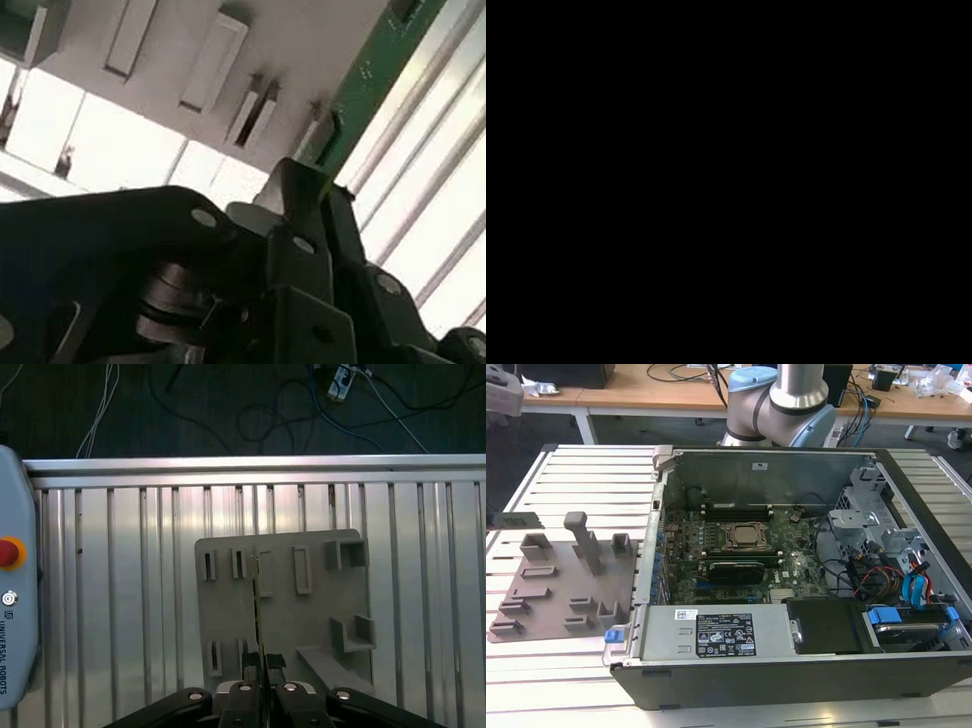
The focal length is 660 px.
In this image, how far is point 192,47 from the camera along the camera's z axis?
0.35m

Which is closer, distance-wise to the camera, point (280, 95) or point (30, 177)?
point (280, 95)

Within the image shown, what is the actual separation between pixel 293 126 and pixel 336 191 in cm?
20.9

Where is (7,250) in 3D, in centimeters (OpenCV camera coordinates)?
(-3.1, 0.9, 8.7)

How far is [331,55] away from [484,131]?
0.10 metres

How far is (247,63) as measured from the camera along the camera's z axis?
0.35m

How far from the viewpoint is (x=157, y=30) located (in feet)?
1.14

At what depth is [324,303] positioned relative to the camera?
101mm

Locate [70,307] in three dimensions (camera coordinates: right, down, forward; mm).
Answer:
(-25, 18, 96)

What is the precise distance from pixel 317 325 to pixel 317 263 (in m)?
0.03

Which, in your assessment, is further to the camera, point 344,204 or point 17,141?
point 17,141

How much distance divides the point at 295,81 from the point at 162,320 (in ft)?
0.85

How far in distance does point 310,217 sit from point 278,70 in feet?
0.74

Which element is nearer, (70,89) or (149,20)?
(149,20)

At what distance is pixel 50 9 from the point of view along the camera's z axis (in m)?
0.32

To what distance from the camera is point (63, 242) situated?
0.09 m

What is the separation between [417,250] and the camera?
0.41 m

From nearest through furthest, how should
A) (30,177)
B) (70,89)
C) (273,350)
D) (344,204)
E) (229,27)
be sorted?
(273,350) < (344,204) < (229,27) < (70,89) < (30,177)

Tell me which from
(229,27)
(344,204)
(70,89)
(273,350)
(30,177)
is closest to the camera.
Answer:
(273,350)

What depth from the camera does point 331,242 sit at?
0.14 meters

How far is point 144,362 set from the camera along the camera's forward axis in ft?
0.37

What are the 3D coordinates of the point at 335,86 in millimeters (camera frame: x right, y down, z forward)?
(49, -50, 355)

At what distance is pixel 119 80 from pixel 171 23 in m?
0.04
